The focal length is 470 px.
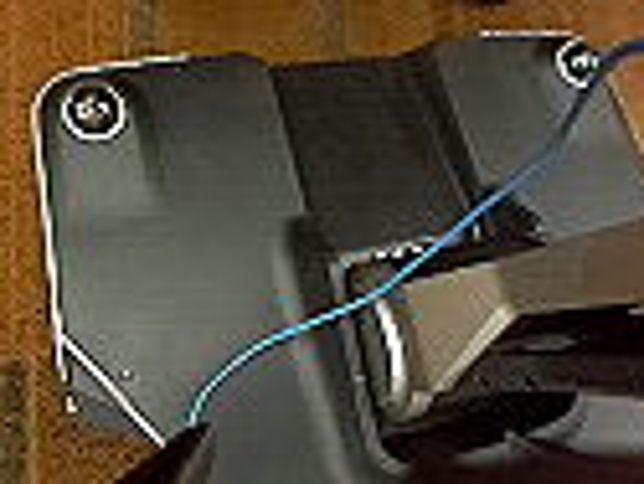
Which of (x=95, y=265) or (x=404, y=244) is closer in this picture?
(x=95, y=265)

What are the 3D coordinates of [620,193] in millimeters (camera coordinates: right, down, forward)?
(324, -54, 543)

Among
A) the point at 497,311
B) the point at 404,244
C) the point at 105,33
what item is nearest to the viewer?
the point at 497,311

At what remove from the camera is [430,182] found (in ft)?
1.644

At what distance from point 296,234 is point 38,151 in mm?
235

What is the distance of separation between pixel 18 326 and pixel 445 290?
57.6 centimetres

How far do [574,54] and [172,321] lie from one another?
540 millimetres

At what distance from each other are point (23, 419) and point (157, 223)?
0.400 meters

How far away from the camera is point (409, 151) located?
505 mm

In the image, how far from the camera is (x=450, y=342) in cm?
30.8

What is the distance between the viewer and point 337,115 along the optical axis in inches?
19.42

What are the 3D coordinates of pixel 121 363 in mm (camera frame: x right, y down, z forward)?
(-160, 97, 359)

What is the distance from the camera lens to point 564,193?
523mm

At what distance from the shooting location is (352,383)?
1.218ft

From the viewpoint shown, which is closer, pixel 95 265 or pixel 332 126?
pixel 95 265

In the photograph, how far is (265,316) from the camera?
0.392m

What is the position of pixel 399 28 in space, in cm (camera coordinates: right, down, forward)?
(13.5, -38.1, 84.8)

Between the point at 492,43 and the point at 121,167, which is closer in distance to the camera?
the point at 121,167

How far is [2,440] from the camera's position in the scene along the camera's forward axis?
0.571m

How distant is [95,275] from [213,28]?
531 millimetres

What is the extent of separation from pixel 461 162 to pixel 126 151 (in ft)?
1.100

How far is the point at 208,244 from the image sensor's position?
1.316ft

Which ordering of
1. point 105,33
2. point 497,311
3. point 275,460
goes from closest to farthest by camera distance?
point 497,311
point 275,460
point 105,33
